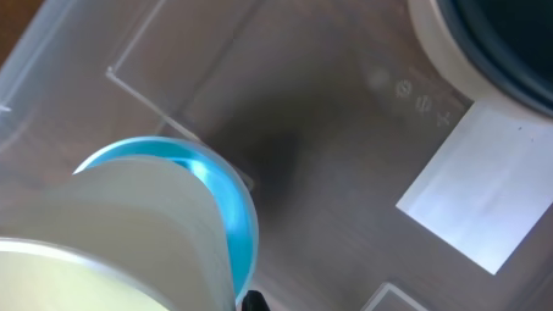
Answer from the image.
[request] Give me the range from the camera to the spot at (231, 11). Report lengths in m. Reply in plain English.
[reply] Roughly 0.249 m.
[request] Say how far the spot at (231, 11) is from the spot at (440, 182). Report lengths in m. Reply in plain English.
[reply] They're about 0.164 m apart.
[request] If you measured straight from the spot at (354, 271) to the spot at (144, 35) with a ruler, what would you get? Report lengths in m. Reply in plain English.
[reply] The distance is about 0.199 m.
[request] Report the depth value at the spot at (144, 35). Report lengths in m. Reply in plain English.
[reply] Around 0.248 m.
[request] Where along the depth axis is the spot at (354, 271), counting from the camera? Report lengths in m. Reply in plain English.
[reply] 0.250 m.
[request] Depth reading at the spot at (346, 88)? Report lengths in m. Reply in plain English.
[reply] 0.250 m from the camera.
